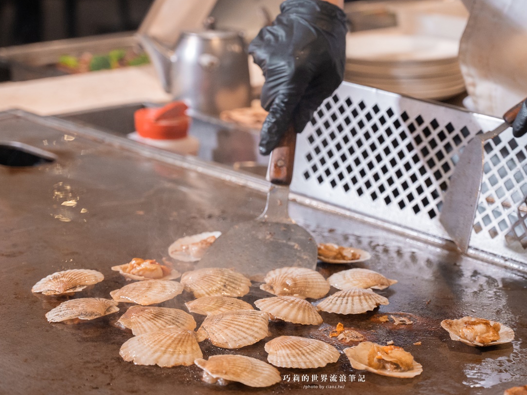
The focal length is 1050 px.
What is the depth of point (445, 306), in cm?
104.4
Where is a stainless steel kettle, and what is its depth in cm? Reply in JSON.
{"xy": [203, 69], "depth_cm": 153.5}
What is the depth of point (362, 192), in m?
1.230
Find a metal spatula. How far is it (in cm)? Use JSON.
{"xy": [267, 228], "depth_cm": 111.9}
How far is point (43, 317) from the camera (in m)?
0.998
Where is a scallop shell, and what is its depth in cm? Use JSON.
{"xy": [238, 370], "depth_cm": 92.3}
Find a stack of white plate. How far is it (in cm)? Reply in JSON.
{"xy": [405, 64], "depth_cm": 155.0}
